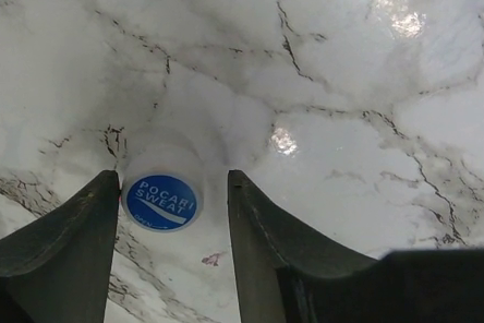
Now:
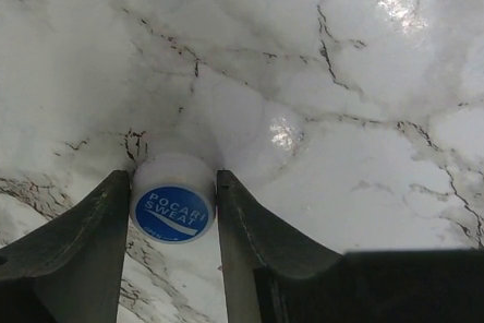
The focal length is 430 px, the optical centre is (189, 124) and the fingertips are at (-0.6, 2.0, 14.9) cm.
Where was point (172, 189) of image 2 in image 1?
[161, 178]
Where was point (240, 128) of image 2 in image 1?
[213, 121]
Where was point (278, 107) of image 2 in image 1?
[248, 100]
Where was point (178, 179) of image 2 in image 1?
[166, 168]
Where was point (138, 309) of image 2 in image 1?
[128, 304]
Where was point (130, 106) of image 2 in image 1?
[108, 103]
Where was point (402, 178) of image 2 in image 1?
[373, 166]
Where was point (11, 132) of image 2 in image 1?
out of view
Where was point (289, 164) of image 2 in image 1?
[262, 155]
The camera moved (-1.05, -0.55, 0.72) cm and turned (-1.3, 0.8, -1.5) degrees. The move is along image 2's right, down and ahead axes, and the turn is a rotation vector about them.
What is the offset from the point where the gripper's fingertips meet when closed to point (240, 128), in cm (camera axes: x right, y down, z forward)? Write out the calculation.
Same point in image 1: (213, 121)
Lens distortion: small
Without the rotation = (213, 121) rotated by (1.3, -0.8, 1.5) degrees = (207, 112)
Disparity in x = 207 − 240 = -33 px
Pixels from centre = 207 − 189 = 18 px
Depth = (focal length × move right − pixels from centre × move ahead) ÷ disparity = (430 × (-1.05) − 18 × 0.72) ÷ (-33) = (-451.5 − 12.96) ÷ (-33) = -464.46 ÷ (-33) = 14.1 cm
Right of the camera = (x − centre x) × depth ÷ focal length = (240 − 189) × 14.1 ÷ 430 = 1.7 cm
Down from the camera = (y − centre y) × depth ÷ focal length = (128 − 124) × 14.1 ÷ 430 = 0.1 cm
From the fingertips = (right, down, depth) − fingertips = (1.7, 0.1, 14.1) − (-0.6, 2.0, 14.9) = (2.3, -1.9, -0.8) cm
Between the fingers? maybe
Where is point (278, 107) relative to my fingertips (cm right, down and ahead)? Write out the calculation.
Same point in image 1: (248, 100)
Lens distortion: small
Without the rotation = (248, 100) rotated by (1.3, -0.8, 1.5) degrees = (243, 92)
Disparity in x = 243 − 278 = -35 px
Pixels from centre = 243 − 189 = 54 px
Depth = (focal length × move right − pixels from centre × move ahead) ÷ disparity = (430 × (-1.05) − 54 × 0.72) ÷ (-35) = (-451.5 − 38.88) ÷ (-35) = -490.38 ÷ (-35) = 14.0 cm
Right of the camera = (x − centre x) × depth ÷ focal length = (278 − 189) × 14.0 ÷ 430 = 2.9 cm
Down from the camera = (y − centre y) × depth ÷ focal length = (107 − 124) × 14.0 ÷ 430 = -0.6 cm
From the fingertips = (right, down, depth) − fingertips = (2.9, -0.6, 14.0) − (-0.6, 2.0, 14.9) = (3.5, -2.6, -0.9) cm
Between the fingers? no
